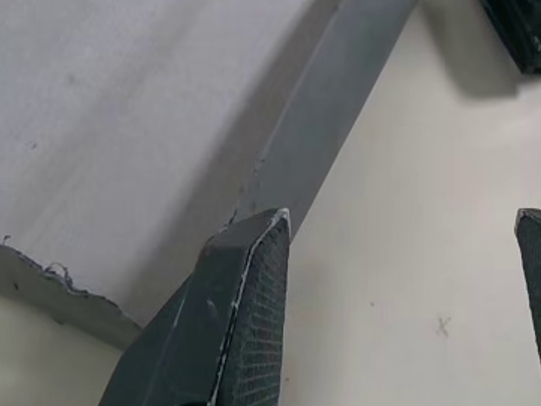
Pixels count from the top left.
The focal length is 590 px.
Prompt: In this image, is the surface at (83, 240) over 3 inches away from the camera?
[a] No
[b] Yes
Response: [b] Yes

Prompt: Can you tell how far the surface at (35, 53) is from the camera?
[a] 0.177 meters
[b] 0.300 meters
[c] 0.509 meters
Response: [a] 0.177 meters

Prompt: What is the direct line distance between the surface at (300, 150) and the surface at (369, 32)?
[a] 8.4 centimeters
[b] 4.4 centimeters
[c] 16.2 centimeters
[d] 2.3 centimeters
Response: [b] 4.4 centimeters

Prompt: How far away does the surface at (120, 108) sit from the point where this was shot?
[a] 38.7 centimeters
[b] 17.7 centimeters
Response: [b] 17.7 centimeters

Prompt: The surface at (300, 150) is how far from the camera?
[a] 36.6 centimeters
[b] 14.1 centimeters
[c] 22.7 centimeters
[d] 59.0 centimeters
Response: [b] 14.1 centimeters

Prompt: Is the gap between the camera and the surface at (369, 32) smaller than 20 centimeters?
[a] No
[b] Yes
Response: [b] Yes

